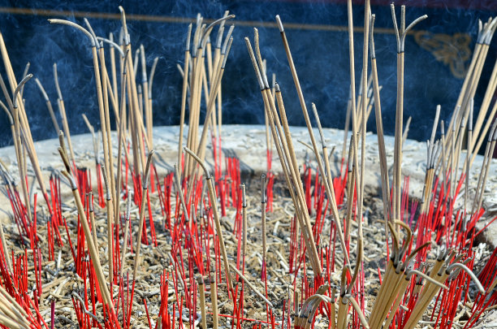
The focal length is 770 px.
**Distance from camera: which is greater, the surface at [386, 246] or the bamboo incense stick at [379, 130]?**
the surface at [386, 246]

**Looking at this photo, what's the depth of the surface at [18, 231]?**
roughly 118.3cm

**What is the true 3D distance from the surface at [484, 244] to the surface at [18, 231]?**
roughly 70.5cm

